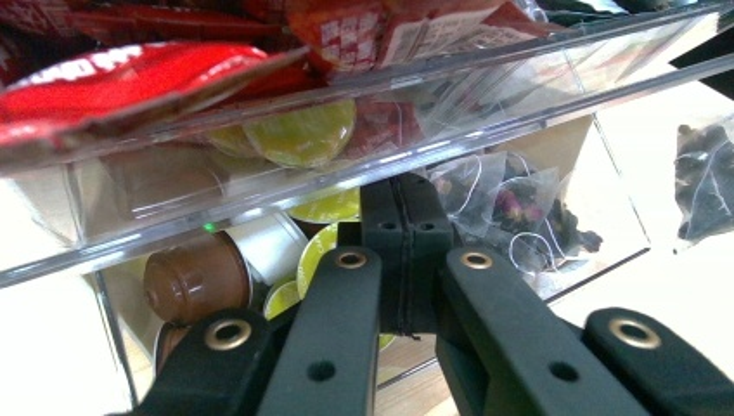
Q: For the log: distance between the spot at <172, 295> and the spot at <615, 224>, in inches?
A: 9.5 in
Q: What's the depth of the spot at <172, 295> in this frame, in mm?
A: 163 mm
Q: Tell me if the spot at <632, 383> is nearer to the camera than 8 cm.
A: Yes
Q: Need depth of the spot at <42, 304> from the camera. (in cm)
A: 23.9 cm
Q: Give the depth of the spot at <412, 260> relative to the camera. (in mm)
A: 82 mm
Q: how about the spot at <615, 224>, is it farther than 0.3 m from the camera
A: No
